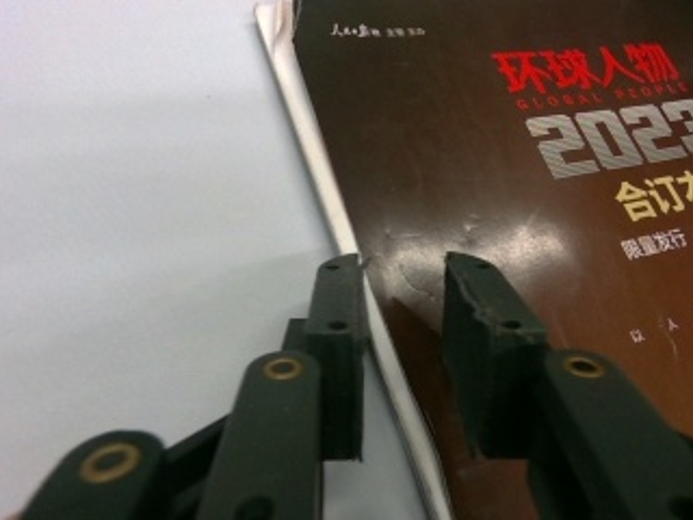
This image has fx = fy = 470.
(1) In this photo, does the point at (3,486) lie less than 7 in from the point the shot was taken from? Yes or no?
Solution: yes
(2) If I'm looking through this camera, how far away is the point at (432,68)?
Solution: 6.6 in
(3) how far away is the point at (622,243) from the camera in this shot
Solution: 6.2 in
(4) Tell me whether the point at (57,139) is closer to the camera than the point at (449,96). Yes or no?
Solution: yes
